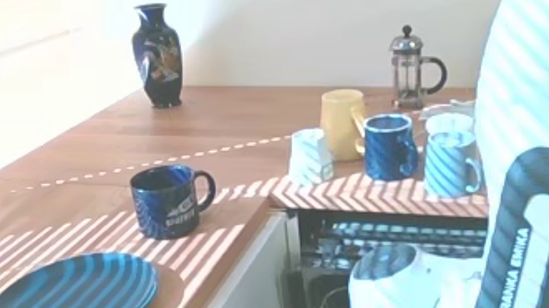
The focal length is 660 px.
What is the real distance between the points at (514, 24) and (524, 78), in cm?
4.5
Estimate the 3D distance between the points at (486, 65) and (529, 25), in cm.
5.3
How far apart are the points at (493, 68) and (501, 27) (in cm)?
3.5
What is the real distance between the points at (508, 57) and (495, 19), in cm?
4.0
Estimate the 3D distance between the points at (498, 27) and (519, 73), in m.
0.045
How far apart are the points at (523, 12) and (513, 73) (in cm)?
4.9
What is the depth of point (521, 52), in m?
0.534
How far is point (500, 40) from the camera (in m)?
0.549
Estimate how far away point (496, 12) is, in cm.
56.0
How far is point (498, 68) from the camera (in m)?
0.553
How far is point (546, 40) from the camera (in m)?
0.522
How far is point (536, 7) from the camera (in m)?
0.521
